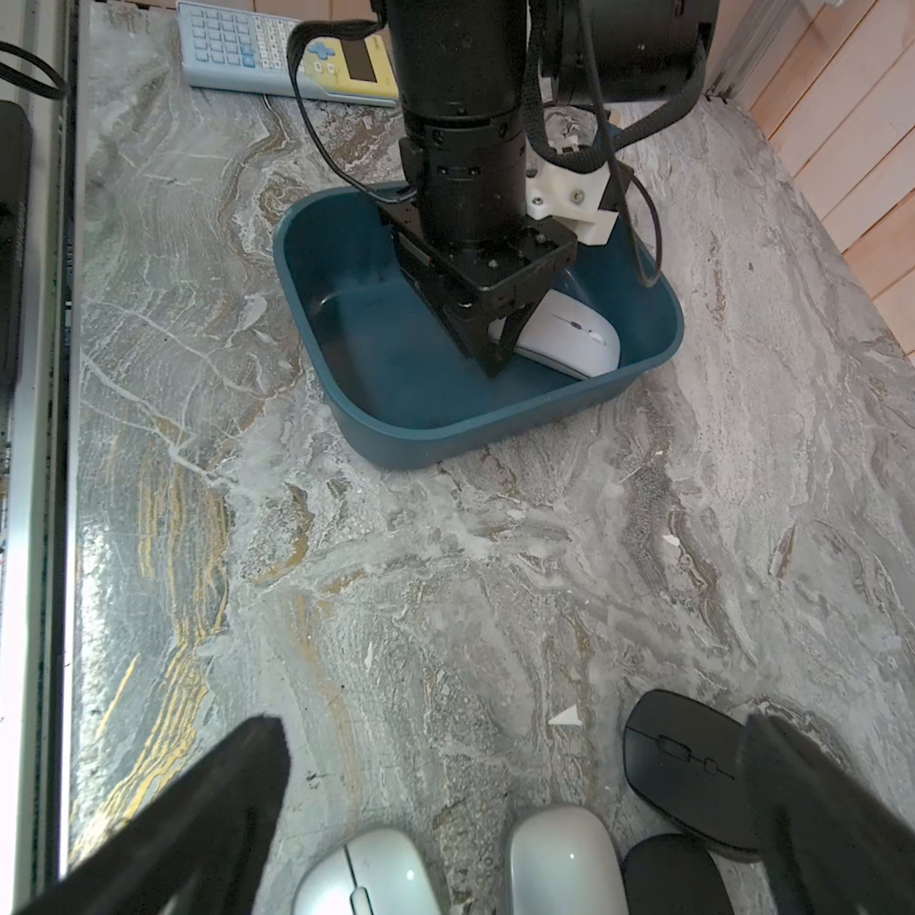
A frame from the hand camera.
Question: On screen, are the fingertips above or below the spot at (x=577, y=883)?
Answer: Above.

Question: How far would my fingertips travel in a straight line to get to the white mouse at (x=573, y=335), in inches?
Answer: Approximately 11.9in.

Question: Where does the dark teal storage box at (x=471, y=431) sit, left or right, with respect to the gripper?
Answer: Left.

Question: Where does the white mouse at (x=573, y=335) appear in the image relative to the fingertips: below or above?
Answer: Above.

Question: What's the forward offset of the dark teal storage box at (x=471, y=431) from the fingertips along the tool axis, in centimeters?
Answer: Approximately 17.8cm.

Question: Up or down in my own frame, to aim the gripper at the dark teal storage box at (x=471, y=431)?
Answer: Down.

